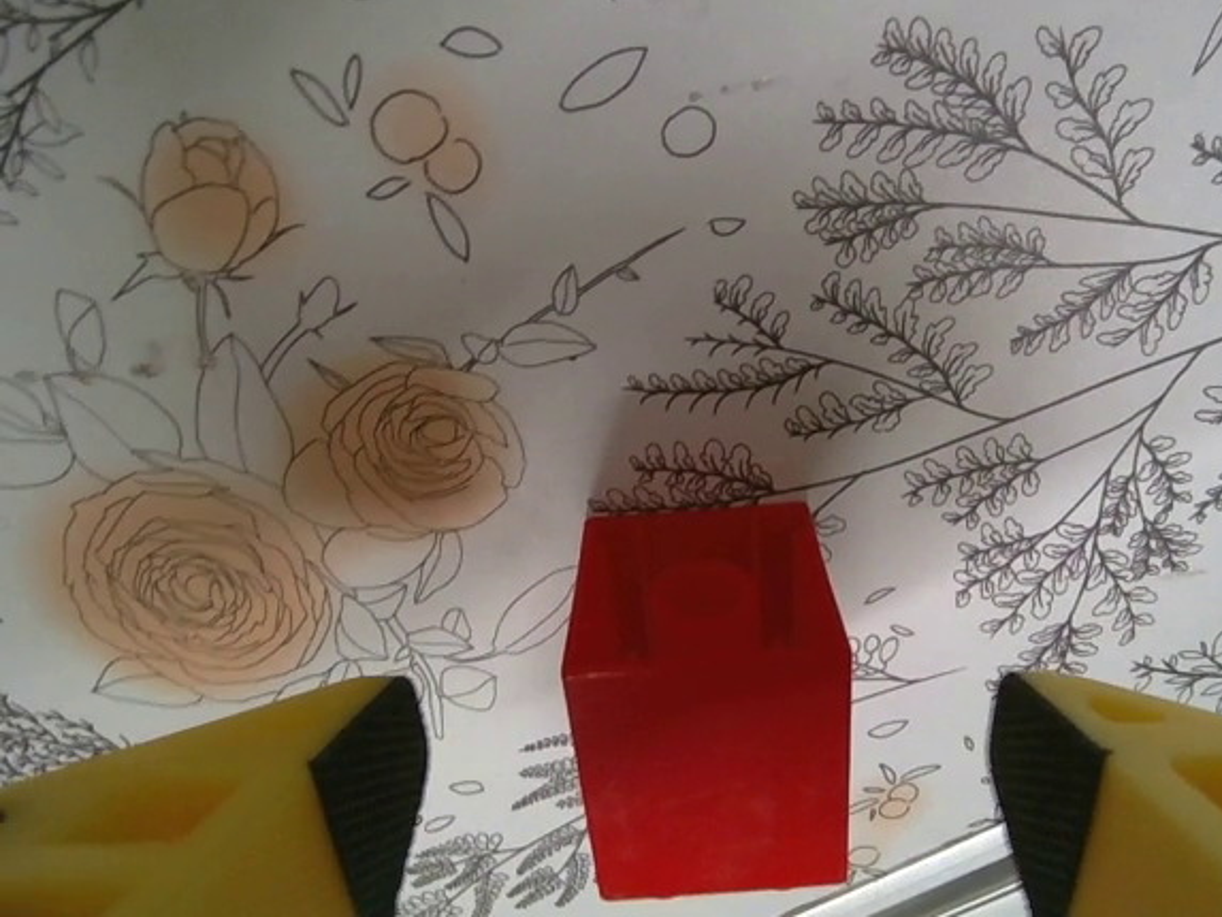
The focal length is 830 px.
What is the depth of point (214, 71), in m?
0.092
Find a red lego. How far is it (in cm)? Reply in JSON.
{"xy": [704, 726], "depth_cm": 9.2}
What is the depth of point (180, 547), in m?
0.118
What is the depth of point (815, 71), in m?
0.094
